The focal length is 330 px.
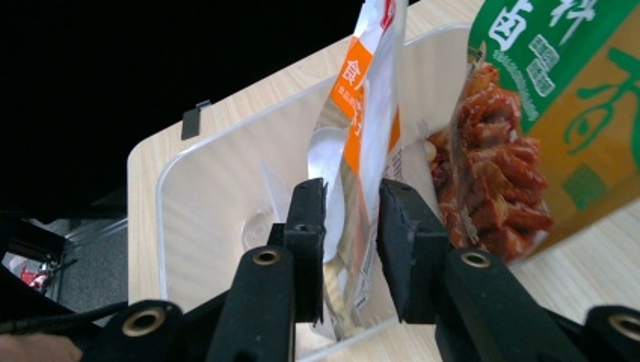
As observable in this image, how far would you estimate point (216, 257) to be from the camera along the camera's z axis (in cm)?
24.4

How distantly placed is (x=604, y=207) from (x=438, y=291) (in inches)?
2.87

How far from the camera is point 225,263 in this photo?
256 mm

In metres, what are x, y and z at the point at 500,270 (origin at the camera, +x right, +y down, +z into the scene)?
(0.036, 0.018, 0.065)

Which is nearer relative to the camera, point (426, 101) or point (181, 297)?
point (181, 297)

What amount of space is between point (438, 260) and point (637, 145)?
0.082 m

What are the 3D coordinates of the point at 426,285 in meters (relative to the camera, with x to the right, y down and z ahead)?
(0.025, 0.024, 0.076)

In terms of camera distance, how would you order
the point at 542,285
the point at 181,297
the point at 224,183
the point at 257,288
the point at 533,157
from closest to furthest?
the point at 257,288 → the point at 533,157 → the point at 181,297 → the point at 542,285 → the point at 224,183

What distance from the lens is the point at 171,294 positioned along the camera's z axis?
17.5 cm

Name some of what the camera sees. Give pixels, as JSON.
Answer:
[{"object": "white-and-orange snack packet", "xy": [363, 113]}]

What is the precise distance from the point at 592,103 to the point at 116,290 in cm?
125.5

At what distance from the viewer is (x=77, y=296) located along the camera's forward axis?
1078 millimetres

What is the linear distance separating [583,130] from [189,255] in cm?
21.1

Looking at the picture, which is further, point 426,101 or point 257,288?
point 426,101

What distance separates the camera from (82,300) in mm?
1063

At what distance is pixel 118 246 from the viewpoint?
1.145 meters

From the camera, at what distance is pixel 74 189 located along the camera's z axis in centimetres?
98.1

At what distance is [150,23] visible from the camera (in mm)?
689
